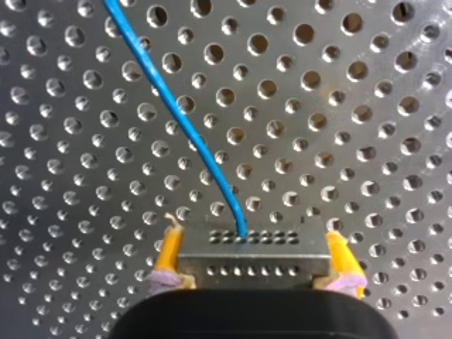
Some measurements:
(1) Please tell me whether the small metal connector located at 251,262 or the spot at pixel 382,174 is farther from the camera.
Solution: The spot at pixel 382,174 is the farther one.
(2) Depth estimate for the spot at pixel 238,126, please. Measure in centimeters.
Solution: It's 21 cm away.
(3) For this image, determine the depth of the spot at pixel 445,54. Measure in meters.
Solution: Maybe 0.18 m.
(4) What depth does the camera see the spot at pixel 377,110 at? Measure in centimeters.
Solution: Somewhere near 19 cm.
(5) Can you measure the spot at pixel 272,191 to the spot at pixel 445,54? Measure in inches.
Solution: It's about 4 in.
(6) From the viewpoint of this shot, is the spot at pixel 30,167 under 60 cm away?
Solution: yes
